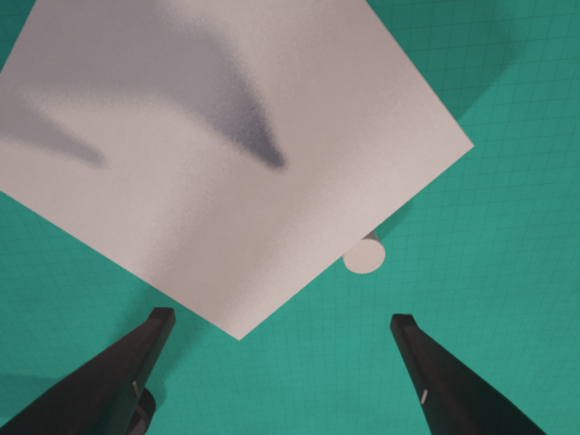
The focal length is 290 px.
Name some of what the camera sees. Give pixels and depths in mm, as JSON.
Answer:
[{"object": "box", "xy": [217, 140], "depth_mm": 156}, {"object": "cylinder", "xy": [365, 255], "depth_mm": 205}]

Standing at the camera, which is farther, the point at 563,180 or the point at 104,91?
the point at 563,180

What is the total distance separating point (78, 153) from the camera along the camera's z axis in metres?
0.16

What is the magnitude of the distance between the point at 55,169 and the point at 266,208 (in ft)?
0.39

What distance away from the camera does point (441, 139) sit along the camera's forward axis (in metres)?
0.16

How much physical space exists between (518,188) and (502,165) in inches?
0.97

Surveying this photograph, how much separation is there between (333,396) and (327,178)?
0.26 meters

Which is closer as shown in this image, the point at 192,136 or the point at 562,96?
the point at 192,136

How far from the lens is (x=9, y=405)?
0.992 feet

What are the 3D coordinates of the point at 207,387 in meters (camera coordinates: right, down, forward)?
(-0.084, 0.173, 0.296)

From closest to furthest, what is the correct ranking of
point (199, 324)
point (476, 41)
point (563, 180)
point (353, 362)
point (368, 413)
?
point (476, 41) → point (563, 180) → point (199, 324) → point (353, 362) → point (368, 413)

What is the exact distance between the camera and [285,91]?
14.7cm

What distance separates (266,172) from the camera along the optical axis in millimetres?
165

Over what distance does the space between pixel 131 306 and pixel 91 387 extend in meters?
0.20

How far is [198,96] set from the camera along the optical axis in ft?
0.48

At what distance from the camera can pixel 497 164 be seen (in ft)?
0.66

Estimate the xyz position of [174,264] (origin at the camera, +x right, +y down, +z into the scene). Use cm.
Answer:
(-7.6, 3.1, 19.0)

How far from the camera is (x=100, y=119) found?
5.94 inches
